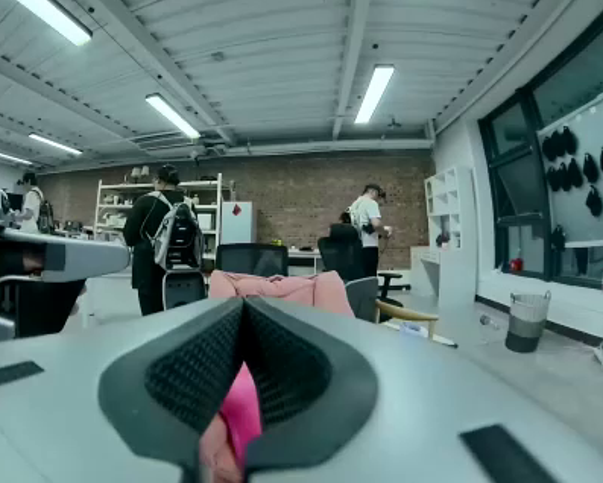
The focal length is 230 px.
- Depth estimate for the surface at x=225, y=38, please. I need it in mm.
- The camera is 1607 mm from the surface at x=225, y=38.
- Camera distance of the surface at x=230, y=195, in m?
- It's 4.204 m away.
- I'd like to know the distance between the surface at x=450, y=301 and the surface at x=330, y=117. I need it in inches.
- My estimate is 127.7 in.
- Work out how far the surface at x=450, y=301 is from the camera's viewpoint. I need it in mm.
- 3172 mm.
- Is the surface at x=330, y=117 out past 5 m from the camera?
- No
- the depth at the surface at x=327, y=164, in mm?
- Around 4268 mm.
